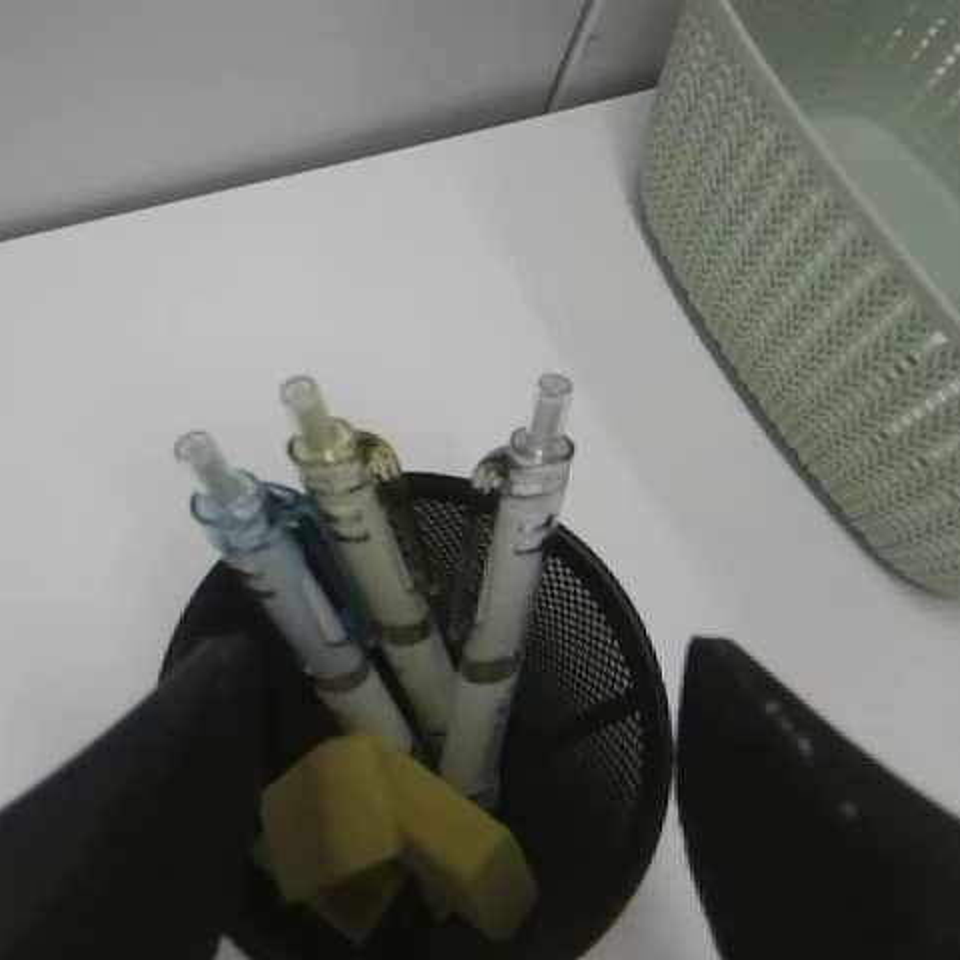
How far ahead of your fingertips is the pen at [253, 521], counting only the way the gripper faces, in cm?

2.7 centimetres along the approach axis.

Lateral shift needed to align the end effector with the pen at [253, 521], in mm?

My estimate is 30 millimetres to the left.

